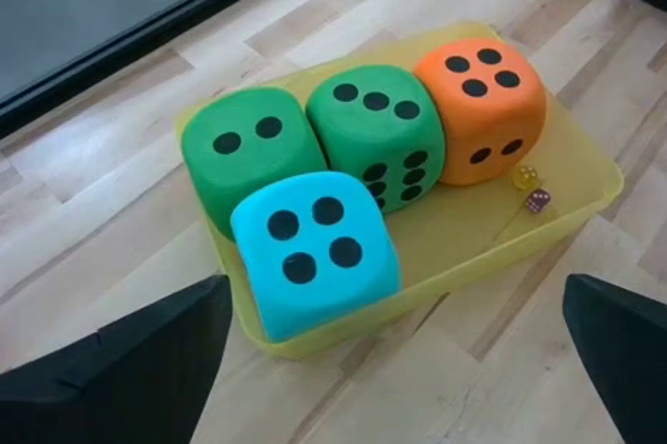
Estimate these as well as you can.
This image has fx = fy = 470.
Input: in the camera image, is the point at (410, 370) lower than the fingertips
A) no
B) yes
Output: B) yes
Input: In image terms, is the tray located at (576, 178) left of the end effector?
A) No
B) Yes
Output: A) No
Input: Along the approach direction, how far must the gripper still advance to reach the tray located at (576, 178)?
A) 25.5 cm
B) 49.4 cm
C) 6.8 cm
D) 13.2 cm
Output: A) 25.5 cm
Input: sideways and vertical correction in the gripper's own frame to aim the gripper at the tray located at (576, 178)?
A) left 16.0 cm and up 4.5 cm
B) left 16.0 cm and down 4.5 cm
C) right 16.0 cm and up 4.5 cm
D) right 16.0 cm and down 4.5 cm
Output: D) right 16.0 cm and down 4.5 cm
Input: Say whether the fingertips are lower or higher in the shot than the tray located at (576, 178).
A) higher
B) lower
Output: B) lower
